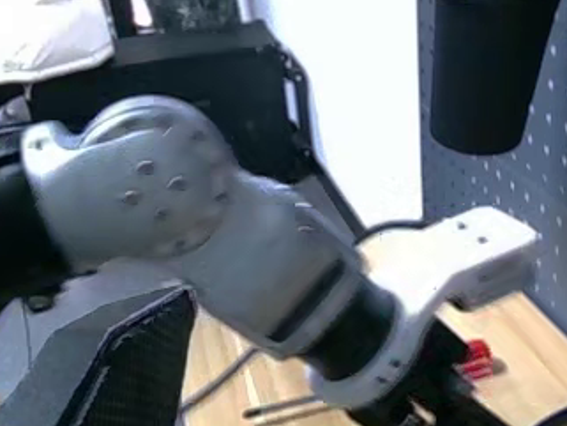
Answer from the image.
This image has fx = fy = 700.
The spot at [219, 172] lies at roughly 27 cm from the camera.
The depth of the spot at [424, 264] is 32 cm.
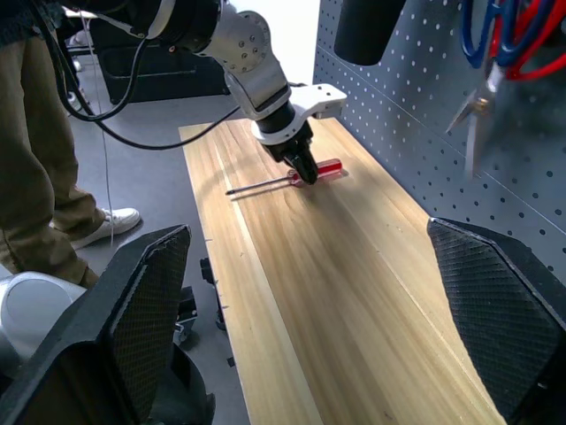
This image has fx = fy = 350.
The spot at [470, 312] lies at roughly 8 cm from the camera.
The depth of the spot at [65, 228] is 116 cm.
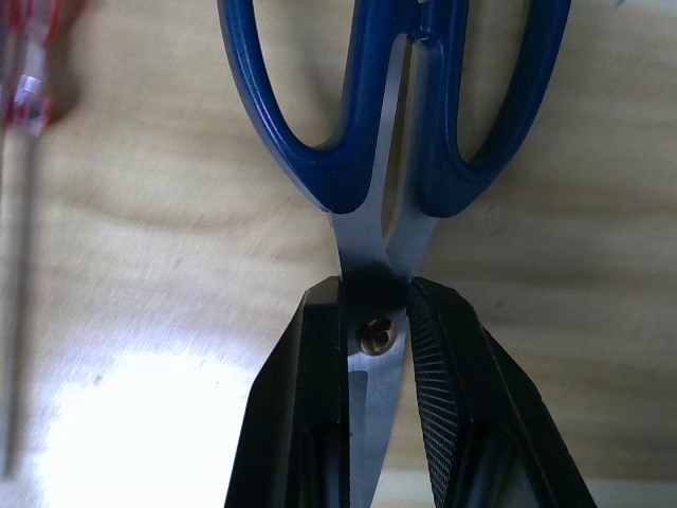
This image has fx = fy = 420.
The spot at [269, 287] lies at roughly 11 cm from the camera.
The depth of the spot at [191, 195] is 11 cm.
